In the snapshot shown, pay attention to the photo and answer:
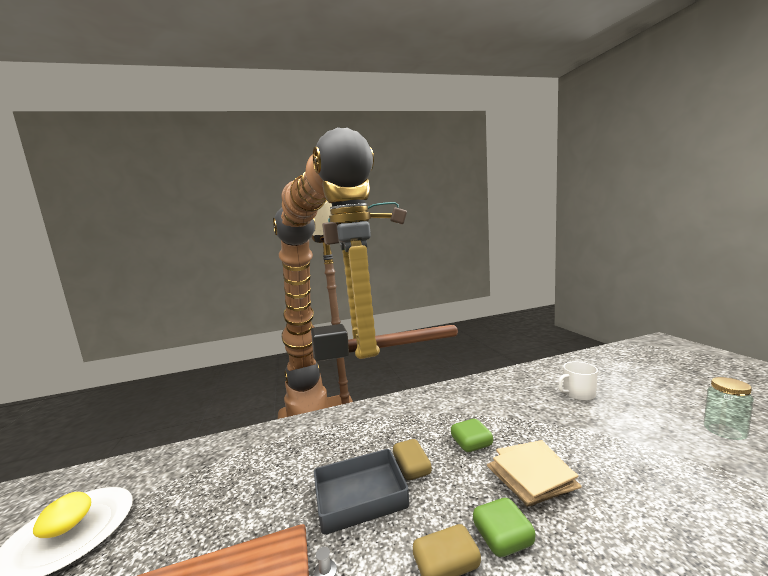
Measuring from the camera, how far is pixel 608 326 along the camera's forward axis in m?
3.662

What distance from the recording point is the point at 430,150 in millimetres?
5466

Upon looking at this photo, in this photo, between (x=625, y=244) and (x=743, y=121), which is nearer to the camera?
(x=743, y=121)

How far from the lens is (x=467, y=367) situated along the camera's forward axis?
344.6cm

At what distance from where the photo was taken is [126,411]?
10.380 feet

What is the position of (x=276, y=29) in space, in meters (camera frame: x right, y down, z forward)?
(-0.783, -1.883, 2.436)

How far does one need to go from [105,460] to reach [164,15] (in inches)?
103.89

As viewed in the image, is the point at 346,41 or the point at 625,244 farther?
the point at 625,244

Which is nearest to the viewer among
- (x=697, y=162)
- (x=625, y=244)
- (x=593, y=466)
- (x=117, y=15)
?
(x=593, y=466)

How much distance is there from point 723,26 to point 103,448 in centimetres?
562.6

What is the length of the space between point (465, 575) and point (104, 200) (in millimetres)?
5598

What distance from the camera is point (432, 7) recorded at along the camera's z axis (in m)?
2.340

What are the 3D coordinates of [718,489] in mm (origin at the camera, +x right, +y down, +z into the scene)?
(730, 440, 730)

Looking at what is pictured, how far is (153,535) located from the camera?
740 mm

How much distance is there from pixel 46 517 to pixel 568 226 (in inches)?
179.62

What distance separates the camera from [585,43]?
307.1 cm

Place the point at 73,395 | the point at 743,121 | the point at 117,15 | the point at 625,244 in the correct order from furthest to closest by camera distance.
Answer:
the point at 73,395, the point at 625,244, the point at 743,121, the point at 117,15

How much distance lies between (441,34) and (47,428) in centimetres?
479.7

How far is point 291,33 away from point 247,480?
292.5 centimetres

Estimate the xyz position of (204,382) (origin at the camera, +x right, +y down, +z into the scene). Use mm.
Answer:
(-1954, 1029, 3641)

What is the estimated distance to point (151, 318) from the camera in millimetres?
4749

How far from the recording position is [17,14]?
6.719 ft

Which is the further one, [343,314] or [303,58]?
[343,314]
